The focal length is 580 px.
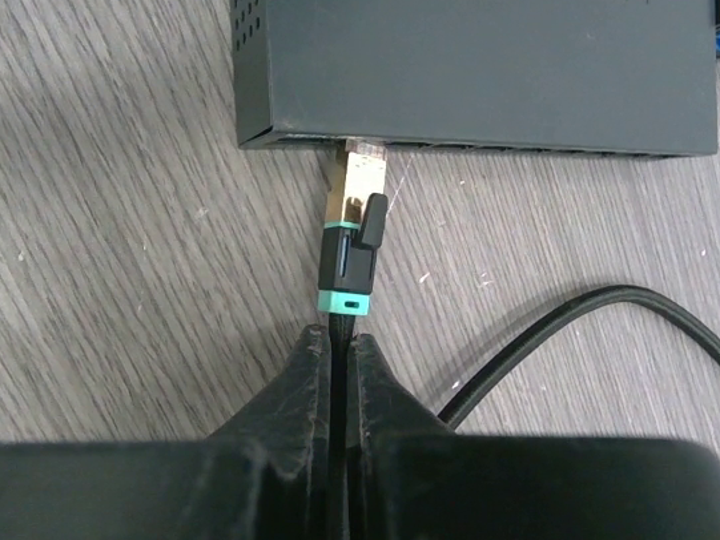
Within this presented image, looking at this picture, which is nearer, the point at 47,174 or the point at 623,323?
the point at 47,174

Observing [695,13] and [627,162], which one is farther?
[627,162]

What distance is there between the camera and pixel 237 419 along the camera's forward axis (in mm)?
88

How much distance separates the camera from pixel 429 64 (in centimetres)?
13.8

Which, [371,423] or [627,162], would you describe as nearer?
[371,423]

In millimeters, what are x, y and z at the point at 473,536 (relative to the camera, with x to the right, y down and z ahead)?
(6, 15, 31)

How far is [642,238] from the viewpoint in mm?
214

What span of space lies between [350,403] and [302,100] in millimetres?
66

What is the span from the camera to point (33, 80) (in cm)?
12.0

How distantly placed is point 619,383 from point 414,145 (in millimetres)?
123

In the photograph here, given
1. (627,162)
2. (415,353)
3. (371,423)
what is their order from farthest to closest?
(627,162) > (415,353) > (371,423)

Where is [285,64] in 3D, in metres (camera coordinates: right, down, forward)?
(-0.016, -0.043, 0.121)

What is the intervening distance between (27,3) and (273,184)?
2.54 inches

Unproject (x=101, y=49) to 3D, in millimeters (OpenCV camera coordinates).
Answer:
(-57, -49, 126)

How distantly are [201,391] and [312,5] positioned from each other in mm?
92

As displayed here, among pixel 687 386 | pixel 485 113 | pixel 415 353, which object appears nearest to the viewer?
pixel 485 113

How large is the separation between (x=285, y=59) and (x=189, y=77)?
2.8 cm

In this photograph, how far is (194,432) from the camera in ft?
0.450

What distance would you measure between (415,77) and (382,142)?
17 millimetres

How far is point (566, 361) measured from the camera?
197 millimetres

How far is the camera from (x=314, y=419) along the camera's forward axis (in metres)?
0.088

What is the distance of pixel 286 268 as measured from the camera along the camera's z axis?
0.148m

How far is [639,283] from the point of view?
8.43 inches
